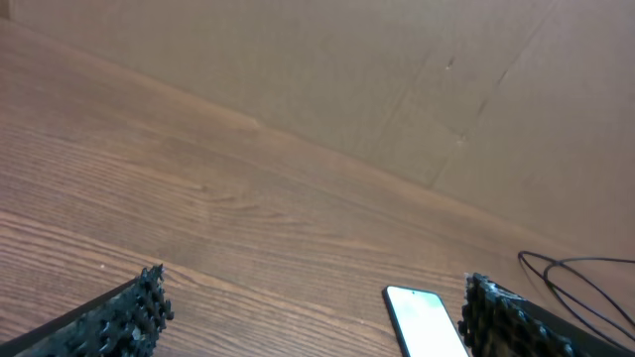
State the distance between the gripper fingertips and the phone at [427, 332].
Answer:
0.287 m
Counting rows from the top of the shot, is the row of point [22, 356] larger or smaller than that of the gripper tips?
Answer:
larger
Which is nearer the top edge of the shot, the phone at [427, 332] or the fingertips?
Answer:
the fingertips
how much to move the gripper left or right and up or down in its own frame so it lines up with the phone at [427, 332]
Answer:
right: 0.112 m, then down: 0.214 m
